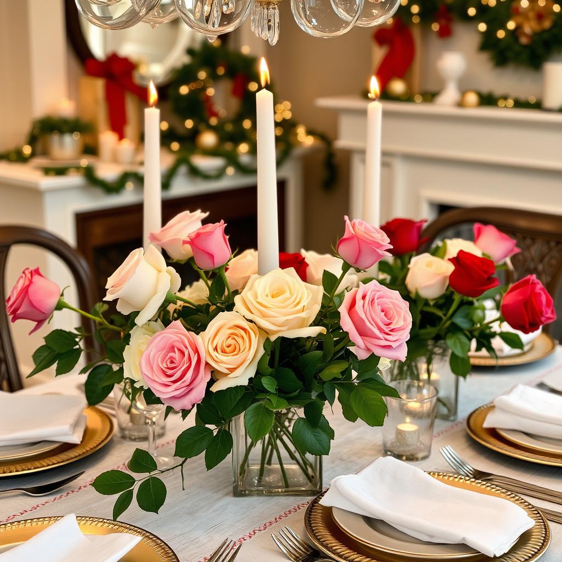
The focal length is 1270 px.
<question>please estimate depth for the tall lit candle at (265, 179)
Measure in m.</question>
<answer>Around 1.60 metres.</answer>
<question>closest to cam between the white folded napkin at (430, 507) and the spot at (548, 248)?</question>
<answer>The white folded napkin at (430, 507).</answer>
<question>From the camera's point of view, is the rose bouquet at (235, 352) or the white pillar candle at (151, 170) farther away?</question>
<answer>The white pillar candle.</answer>
<question>what depth is the square glass vase at (273, 461) at
Measure in m.</question>
<answer>Around 1.67 metres.</answer>
<question>distance camera the spot at (403, 327)
Measure in m.</question>
<answer>Around 1.52 metres.</answer>
<question>Camera distance of the spot at (109, 6)? Measure in m.</question>
<answer>Around 1.52 metres.</answer>
<question>what is distance of the spot at (291, 263) to the camera
Measure in m.</question>
<answer>Around 1.72 metres.</answer>
